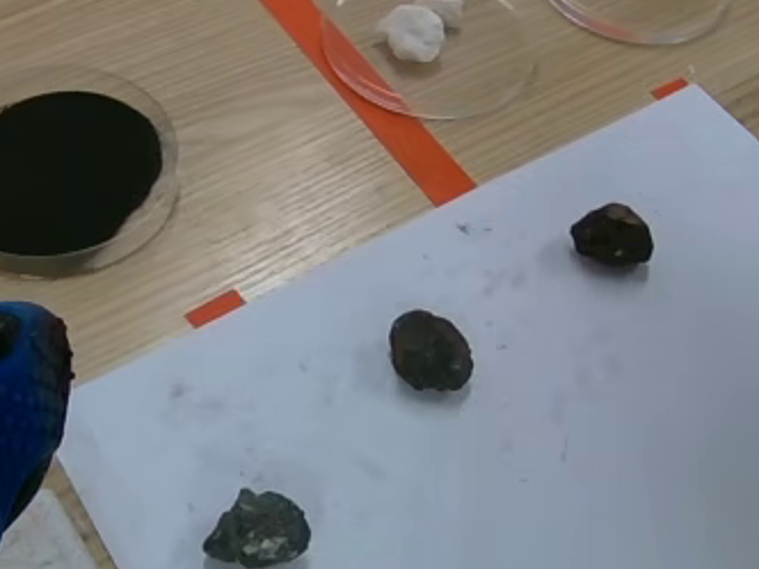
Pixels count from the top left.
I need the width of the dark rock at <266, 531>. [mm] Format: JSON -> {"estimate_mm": 25}
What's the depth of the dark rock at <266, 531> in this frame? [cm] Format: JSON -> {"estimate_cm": 25.0}
